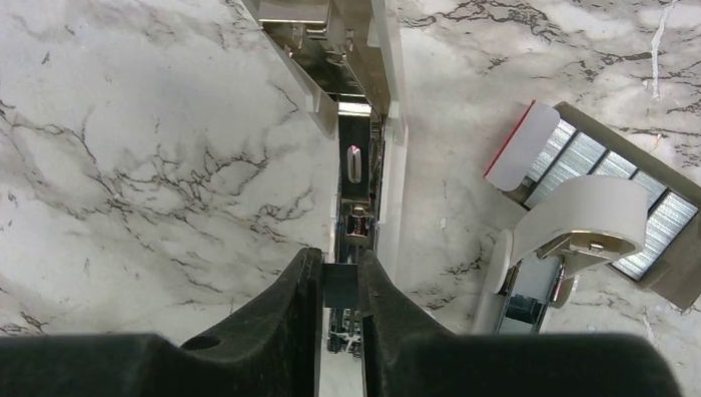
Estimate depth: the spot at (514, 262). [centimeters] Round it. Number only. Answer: 15
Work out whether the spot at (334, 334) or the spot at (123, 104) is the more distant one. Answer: spot at (123, 104)
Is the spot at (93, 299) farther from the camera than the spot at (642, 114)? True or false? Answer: true
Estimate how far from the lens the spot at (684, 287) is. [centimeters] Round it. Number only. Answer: 15
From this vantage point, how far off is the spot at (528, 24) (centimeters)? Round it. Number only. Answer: 16
